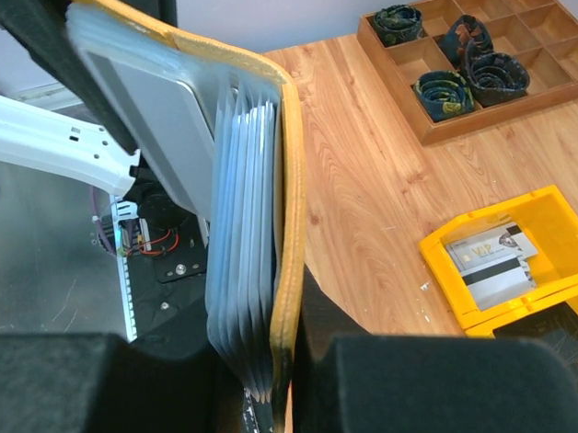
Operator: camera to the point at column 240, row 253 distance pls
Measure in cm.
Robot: Maybe 7.5 cm.
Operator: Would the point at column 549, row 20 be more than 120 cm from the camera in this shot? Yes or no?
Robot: No
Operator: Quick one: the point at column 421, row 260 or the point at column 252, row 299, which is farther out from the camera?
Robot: The point at column 421, row 260, it's more distant.
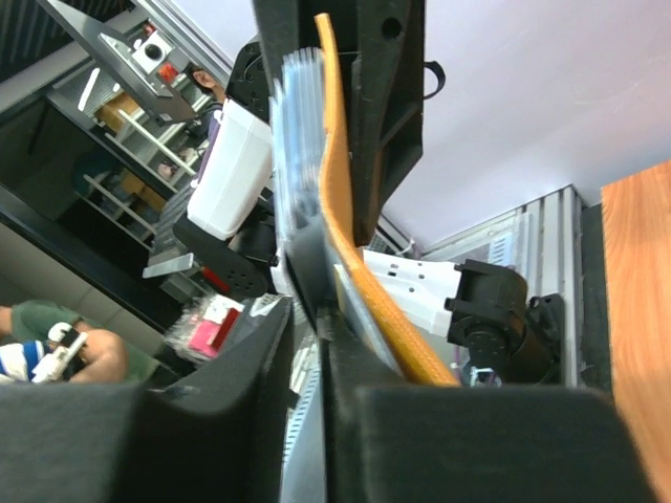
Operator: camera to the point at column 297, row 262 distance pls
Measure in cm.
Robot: Maybe 11.9 cm.
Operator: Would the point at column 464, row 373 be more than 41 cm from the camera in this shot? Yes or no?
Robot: Yes
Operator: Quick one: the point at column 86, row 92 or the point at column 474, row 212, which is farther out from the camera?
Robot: The point at column 86, row 92, it's more distant.
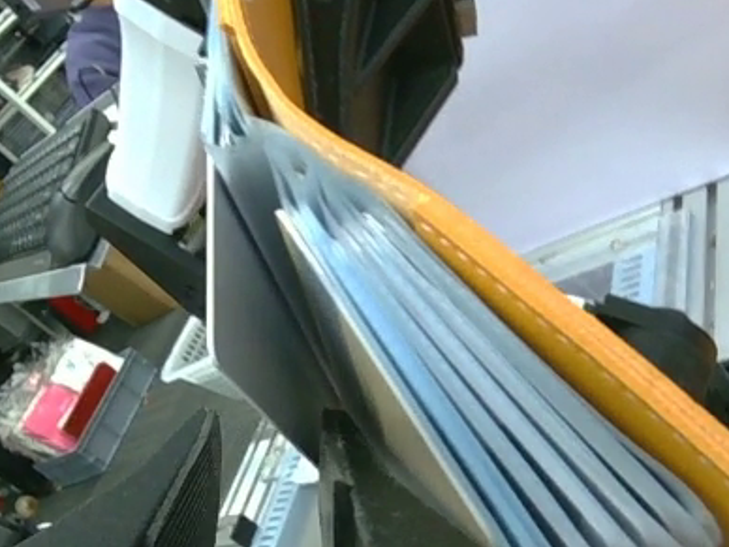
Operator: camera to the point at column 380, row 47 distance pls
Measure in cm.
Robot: Maybe 18.5 cm.
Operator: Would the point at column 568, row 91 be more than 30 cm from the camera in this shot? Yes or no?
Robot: Yes
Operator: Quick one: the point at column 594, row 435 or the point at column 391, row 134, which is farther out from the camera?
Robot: The point at column 391, row 134, it's more distant.
